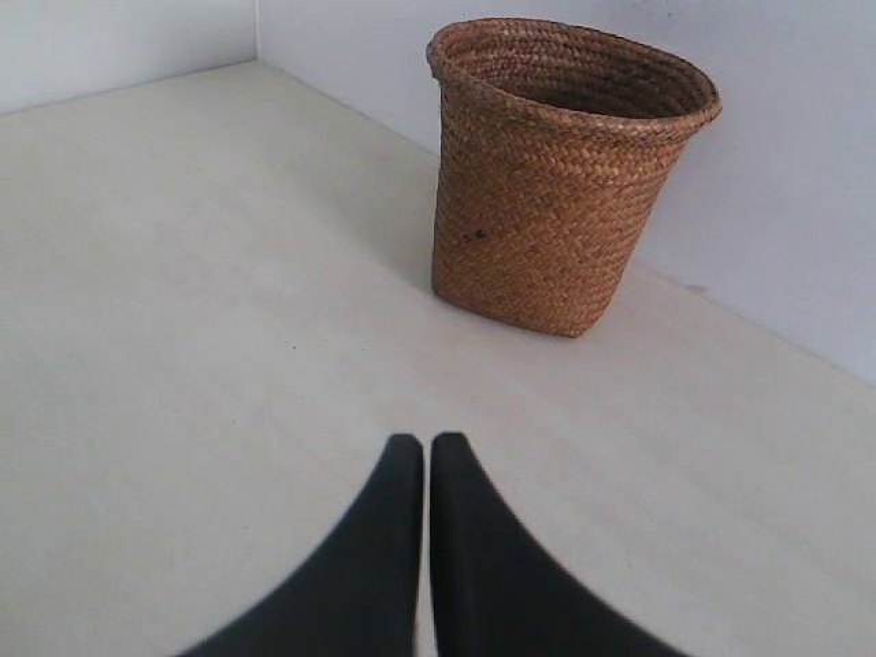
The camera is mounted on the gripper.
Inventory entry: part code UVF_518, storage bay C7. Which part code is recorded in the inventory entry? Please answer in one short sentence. The recorded part code is UVF_518.
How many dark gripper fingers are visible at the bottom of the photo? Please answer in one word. Two
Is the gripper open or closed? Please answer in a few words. Almost fully closed
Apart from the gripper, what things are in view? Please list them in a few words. Brown woven basket, pale surface, white walls
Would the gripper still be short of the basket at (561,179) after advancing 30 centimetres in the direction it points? Yes
